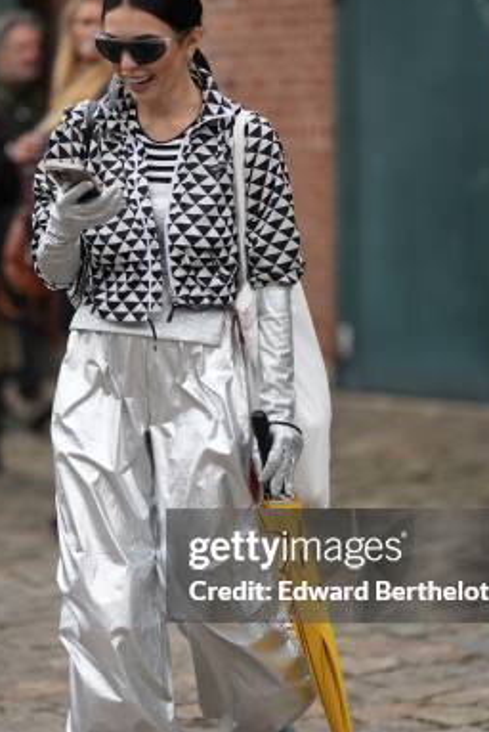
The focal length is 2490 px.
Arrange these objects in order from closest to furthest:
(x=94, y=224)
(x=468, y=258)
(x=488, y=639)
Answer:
1. (x=94, y=224)
2. (x=488, y=639)
3. (x=468, y=258)

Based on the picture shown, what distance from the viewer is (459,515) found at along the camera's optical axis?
5.33 metres

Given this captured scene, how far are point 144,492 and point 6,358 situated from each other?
5920mm

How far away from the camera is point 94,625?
5082 millimetres

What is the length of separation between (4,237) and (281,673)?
5.76 m

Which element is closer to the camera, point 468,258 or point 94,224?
point 94,224

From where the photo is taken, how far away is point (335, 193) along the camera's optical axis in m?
13.3

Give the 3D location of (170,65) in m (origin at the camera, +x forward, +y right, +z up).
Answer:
(5.15, -0.15, 0.62)

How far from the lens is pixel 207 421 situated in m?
5.19

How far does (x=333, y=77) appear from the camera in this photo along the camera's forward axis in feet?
43.7

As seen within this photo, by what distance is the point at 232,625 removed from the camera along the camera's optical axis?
518 centimetres

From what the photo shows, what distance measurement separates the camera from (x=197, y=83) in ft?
17.5

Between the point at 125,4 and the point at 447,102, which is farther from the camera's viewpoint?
the point at 447,102

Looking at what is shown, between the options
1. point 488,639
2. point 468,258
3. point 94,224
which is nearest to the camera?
point 94,224

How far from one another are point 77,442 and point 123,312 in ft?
0.94

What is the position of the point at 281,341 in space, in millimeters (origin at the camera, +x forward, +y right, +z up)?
(5211, 78, 52)

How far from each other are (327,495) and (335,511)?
0.41 feet

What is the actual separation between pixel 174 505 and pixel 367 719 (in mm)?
1657

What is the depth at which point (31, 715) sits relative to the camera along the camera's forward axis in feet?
22.0

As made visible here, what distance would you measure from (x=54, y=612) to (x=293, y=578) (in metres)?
3.05

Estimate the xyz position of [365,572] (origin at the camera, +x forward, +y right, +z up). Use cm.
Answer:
(511, 25, -42)

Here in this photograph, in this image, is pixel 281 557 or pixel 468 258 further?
pixel 468 258

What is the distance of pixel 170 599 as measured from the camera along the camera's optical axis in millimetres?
5183
